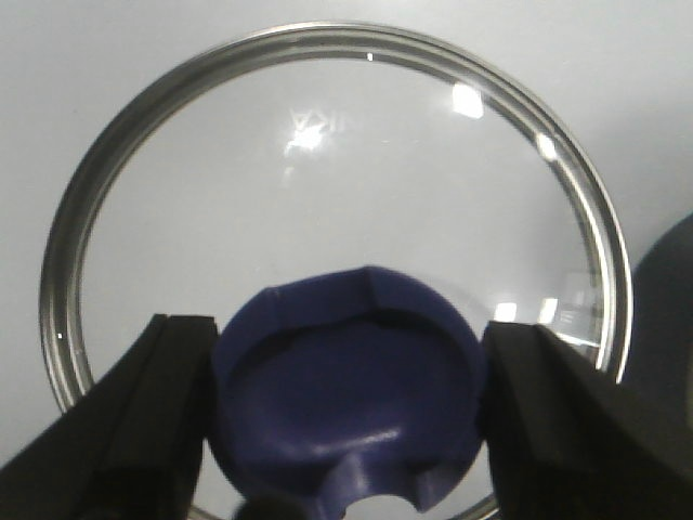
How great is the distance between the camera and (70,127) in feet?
1.015

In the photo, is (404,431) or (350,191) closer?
(404,431)

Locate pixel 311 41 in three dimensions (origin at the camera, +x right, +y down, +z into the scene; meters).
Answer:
(-0.011, -0.062, 0.170)

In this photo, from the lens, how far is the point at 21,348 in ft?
1.050

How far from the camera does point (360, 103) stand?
0.292 metres

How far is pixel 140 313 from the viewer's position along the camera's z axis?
12.15 inches

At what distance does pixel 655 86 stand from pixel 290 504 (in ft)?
0.951

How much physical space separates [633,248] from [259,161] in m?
0.207

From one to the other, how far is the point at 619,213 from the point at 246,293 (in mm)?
207

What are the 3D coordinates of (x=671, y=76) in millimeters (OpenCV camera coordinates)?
(166, -82, 274)

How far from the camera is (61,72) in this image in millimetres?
308

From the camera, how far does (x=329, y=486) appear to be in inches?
3.66

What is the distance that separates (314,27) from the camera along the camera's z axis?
0.554 feet

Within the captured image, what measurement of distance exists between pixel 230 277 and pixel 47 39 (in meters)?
0.173

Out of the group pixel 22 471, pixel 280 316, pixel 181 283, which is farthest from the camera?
pixel 181 283

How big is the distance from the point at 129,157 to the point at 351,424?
0.372ft

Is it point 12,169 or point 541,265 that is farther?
point 12,169

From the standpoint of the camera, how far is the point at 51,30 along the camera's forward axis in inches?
12.10

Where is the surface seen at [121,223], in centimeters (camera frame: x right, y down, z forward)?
(-12.8, -0.7, 30.4)

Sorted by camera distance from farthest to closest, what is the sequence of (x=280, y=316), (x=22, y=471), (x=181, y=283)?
1. (x=181, y=283)
2. (x=280, y=316)
3. (x=22, y=471)

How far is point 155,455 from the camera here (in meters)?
0.072

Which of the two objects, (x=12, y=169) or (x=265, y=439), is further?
(x=12, y=169)

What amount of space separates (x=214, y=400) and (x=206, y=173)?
225mm
